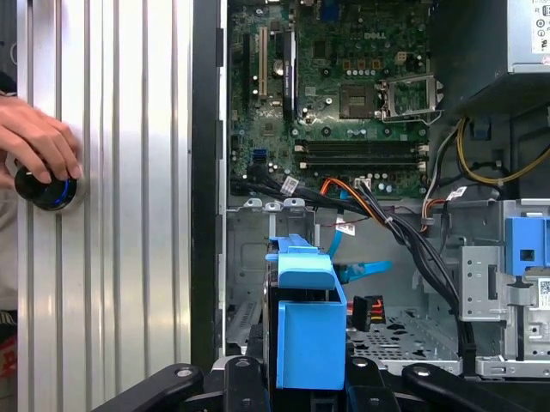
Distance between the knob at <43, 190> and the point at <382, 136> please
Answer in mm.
416 mm
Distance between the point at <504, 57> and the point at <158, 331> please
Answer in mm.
478 mm
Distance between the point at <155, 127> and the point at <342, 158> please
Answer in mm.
248 mm
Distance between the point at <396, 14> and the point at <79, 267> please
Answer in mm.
524 mm
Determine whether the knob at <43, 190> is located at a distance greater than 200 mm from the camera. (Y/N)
Y
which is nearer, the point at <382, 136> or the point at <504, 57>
Going with the point at <504, 57>.
